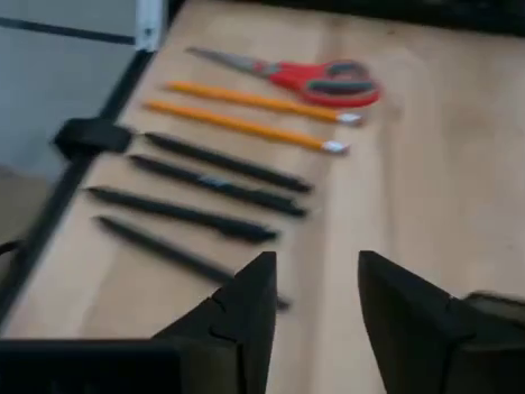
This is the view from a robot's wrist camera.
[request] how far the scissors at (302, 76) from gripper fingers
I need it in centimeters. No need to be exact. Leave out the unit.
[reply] 25
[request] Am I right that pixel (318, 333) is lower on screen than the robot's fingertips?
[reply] yes
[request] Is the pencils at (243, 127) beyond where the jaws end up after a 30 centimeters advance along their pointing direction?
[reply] no
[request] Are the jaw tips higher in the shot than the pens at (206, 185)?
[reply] no
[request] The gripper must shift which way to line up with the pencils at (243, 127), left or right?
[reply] left
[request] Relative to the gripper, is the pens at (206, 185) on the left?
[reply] yes
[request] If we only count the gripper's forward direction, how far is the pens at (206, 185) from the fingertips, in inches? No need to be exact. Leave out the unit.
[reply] 6
